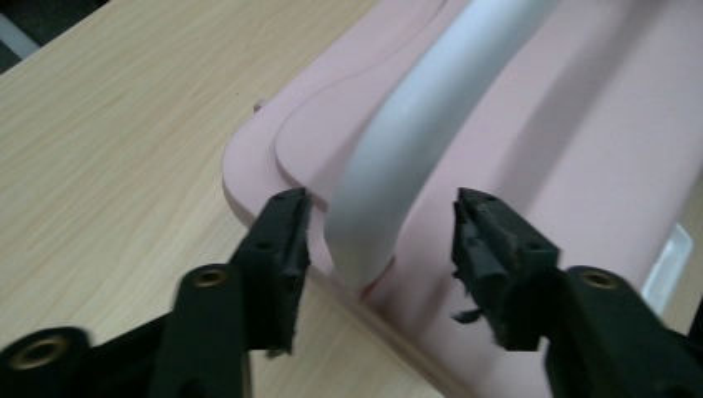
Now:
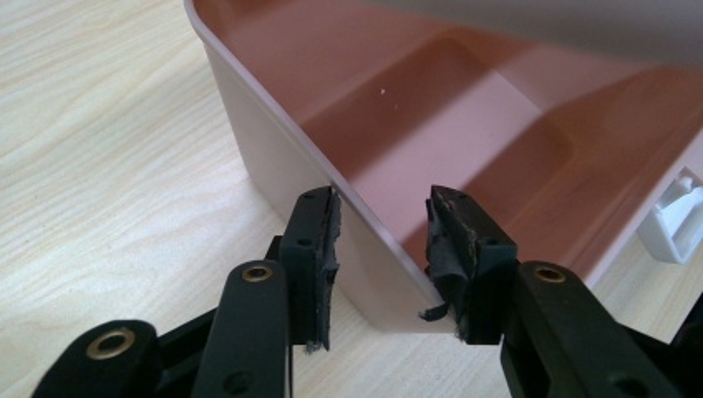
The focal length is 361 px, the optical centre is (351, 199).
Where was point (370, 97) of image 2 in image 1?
hidden
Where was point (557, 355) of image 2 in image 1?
on the gripper
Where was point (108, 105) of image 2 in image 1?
[159, 231]
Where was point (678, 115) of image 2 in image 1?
hidden
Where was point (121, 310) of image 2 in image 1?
out of view
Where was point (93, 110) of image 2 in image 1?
[148, 239]
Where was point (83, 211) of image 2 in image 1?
hidden
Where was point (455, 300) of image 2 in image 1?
on the gripper
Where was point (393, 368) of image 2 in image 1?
out of view
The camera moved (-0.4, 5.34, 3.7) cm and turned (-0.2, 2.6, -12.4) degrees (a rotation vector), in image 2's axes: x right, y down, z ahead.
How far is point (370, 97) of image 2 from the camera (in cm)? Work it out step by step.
Match in image 1: hidden, so can't triangulate
Depth by eye ~ 26.7 cm
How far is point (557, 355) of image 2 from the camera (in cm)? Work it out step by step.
Match in image 1: it moves with the camera, so can't triangulate
Depth by eye ~ 5.4 cm
